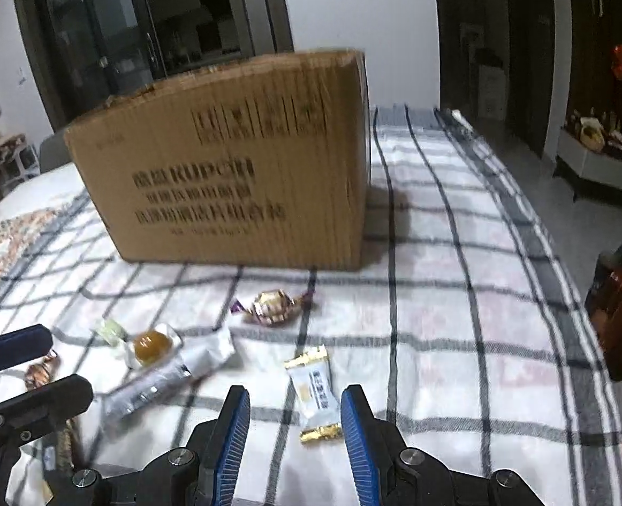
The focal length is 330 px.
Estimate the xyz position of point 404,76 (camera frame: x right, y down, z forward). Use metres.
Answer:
(0.390, -0.749, 1.208)

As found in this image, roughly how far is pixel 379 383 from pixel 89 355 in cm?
22.2

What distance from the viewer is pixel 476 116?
9.538ft

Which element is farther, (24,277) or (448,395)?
(24,277)

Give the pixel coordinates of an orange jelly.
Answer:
(151, 347)

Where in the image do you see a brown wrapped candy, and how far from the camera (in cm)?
(272, 306), 21.1 cm

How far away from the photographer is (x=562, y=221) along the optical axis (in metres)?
1.490

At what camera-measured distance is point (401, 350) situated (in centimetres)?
18.9

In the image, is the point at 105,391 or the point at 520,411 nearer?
the point at 520,411

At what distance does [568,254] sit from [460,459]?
1681 mm

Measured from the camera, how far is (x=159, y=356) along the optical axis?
0.656 ft

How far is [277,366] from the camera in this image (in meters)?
0.192

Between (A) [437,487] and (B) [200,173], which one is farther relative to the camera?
(B) [200,173]

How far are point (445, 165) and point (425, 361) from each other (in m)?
0.288

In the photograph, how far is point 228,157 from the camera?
202mm

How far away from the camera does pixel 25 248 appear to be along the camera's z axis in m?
0.404

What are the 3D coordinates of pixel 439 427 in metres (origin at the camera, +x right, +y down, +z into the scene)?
(0.070, 0.090, 0.148)

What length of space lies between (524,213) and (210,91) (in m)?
0.305

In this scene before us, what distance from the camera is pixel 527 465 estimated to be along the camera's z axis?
0.120 m
